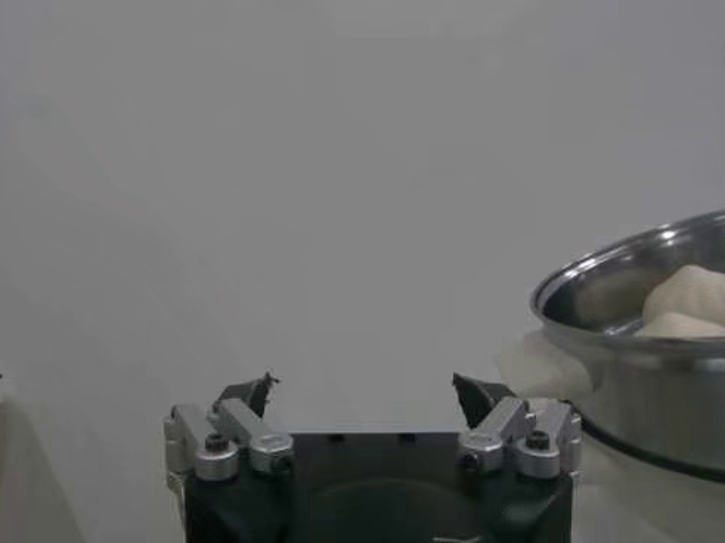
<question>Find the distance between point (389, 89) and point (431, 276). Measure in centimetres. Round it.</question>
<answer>Around 22 centimetres, point to point.</answer>
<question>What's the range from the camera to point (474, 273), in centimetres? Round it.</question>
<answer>The camera is 59 centimetres from point (474, 273).</answer>
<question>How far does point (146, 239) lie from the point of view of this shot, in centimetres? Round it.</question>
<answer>I'd say 58 centimetres.</answer>
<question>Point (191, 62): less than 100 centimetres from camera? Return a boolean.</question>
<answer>True</answer>
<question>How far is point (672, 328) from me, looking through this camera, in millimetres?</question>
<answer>Point (672, 328) sits about 308 millimetres away.</answer>
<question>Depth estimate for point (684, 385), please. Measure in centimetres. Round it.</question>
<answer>About 24 centimetres.</answer>
